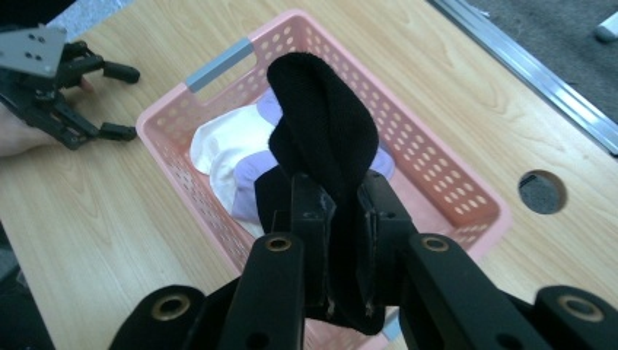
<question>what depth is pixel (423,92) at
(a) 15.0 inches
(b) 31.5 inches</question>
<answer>(a)</answer>
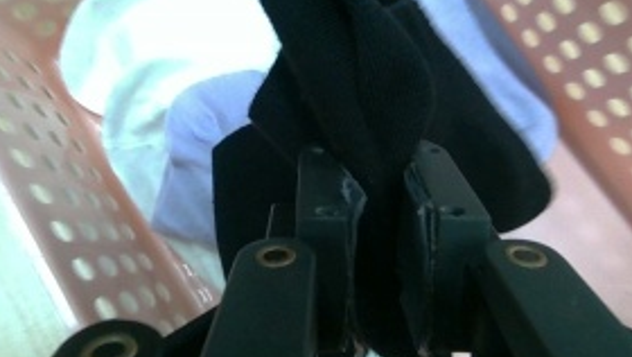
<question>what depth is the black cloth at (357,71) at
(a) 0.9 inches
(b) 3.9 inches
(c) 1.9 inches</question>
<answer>(b)</answer>
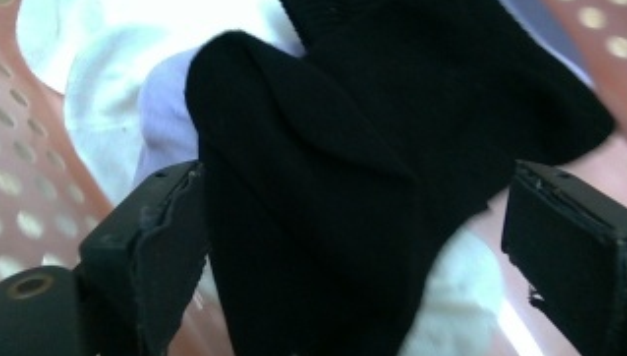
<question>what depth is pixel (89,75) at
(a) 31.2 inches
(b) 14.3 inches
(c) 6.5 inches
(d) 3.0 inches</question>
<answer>(c)</answer>
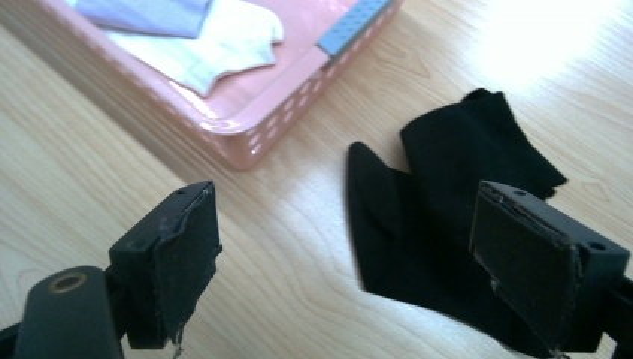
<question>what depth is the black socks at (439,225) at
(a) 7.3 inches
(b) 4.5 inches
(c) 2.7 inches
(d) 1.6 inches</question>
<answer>(a)</answer>
